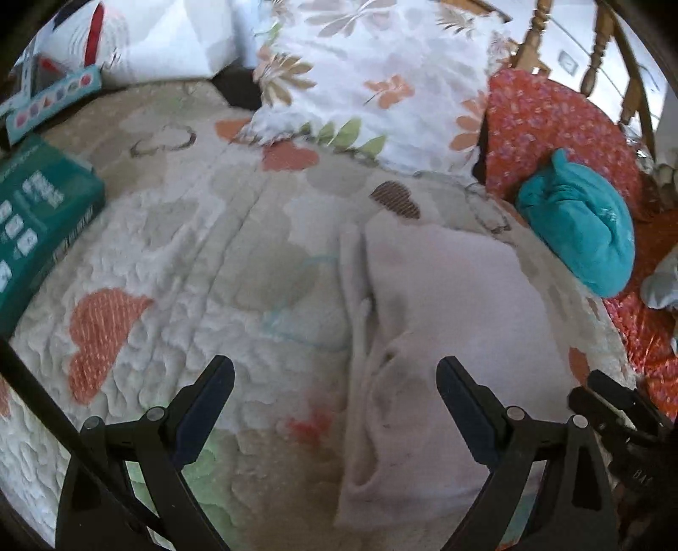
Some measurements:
### quick check: the quilted heart-print bedspread at column 178, row 263 or the spot at pixel column 374, row 463 closer to cam?
The spot at pixel column 374, row 463 is the nearer one.

### From the camera's point of view, which is nearer: the floral pillow at column 373, row 76 or the pale pink garment at column 428, row 322?
The pale pink garment is the nearer one.

### How far away from the viewer does the spot at pixel column 402, row 257 sit (centimetres)?
It's about 20.9cm away.

### How far back from the lens is the spot at pixel column 366, row 75 (centimetres)?
It's about 30.8cm away.

### Is the separation between the spot at pixel column 486, row 239 and the camera under 50cm? Write 1 for yes and 0 for no.
1

